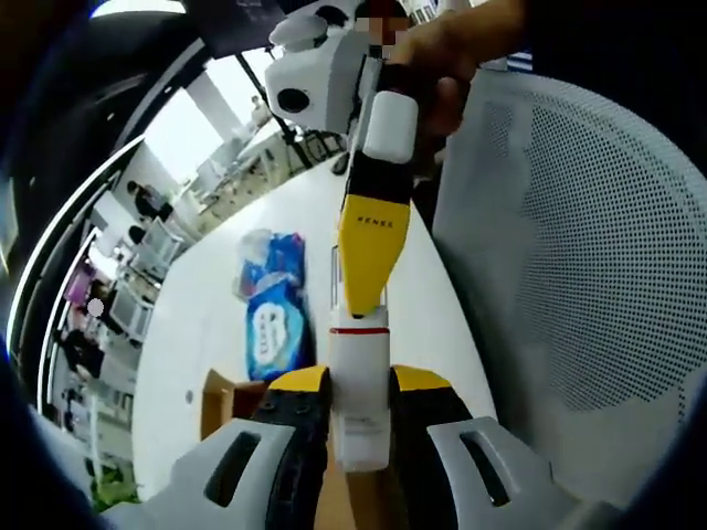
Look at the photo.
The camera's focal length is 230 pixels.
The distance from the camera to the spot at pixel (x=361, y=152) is 9 cm.
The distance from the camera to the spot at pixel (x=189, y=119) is 323 cm.
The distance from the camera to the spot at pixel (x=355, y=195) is 9 cm.
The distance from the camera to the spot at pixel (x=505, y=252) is 21 cm.
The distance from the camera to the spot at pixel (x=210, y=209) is 357 cm.
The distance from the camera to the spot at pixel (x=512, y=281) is 21 cm.
